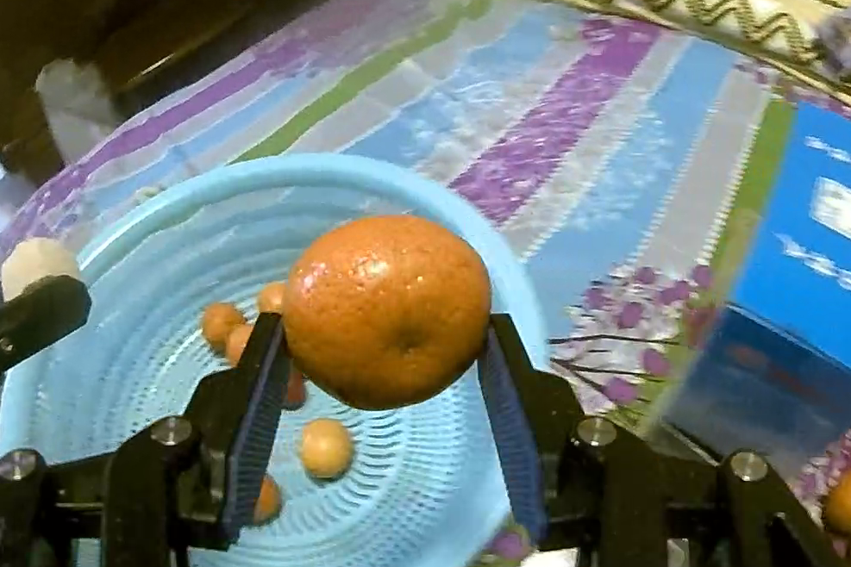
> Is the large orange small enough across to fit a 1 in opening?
no
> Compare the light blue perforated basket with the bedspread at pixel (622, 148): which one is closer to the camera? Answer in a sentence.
In the comparison between the light blue perforated basket and the bedspread at pixel (622, 148), the closer to the camera is the light blue perforated basket.
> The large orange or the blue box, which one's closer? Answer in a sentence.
In the comparison between the blue box and the large orange, the closer to the camera is the large orange.
